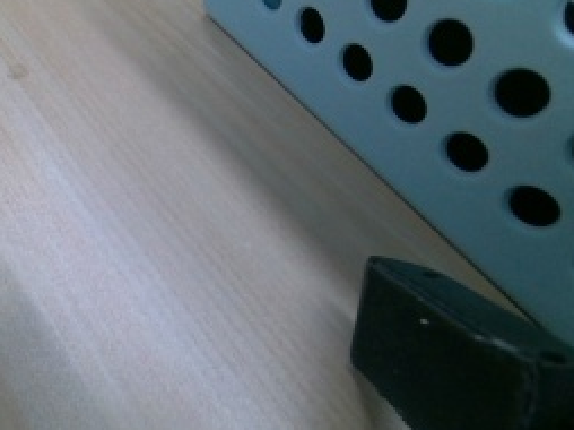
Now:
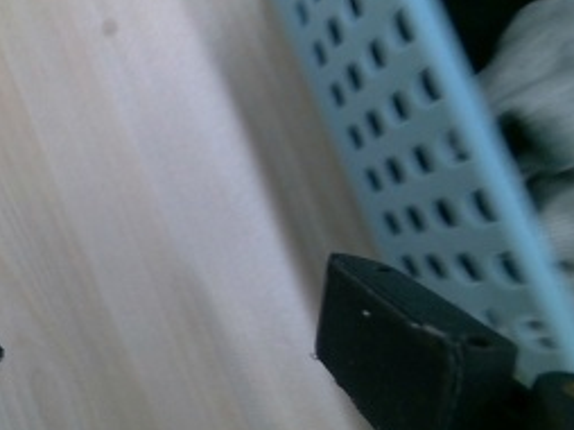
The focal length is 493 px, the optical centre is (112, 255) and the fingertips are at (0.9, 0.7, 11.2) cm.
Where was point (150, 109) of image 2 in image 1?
[84, 148]
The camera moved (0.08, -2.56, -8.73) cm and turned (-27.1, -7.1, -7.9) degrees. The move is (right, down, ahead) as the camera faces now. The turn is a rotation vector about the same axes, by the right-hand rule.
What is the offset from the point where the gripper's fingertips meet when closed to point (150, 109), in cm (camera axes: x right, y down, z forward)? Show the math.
In image 1: (84, 148)
Lens distortion: small
Without the rotation = (84, 148) rotated by (27.1, 7.1, 7.9) degrees = (185, -149)
Shift in y = -149 − 109 = -258 px
Pixels from centre = -149 − 255 = -404 px
Depth = (focal length × move down − pixels from centre × move ahead) ÷ shift = (493 × (-2.56) − (-404) × (-8.73)) ÷ (-258) = (-1262.08 − 3526.92) ÷ (-258) = -4789 ÷ (-258) = 18.6 cm
Right of the camera = (x − centre x) × depth ÷ focal length = (150 − 112) × 18.6 ÷ 493 = 1.4 cm
Down from the camera = (y − centre y) × depth ÷ focal length = (109 − 255) × 18.6 ÷ 493 = -5.5 cm
From the fingertips = (right, down, depth) − fingertips = (1.4, -5.5, 18.6) − (0.9, 0.7, 11.2) = (0.5, -6.2, 7.4) cm
Between the fingers? no
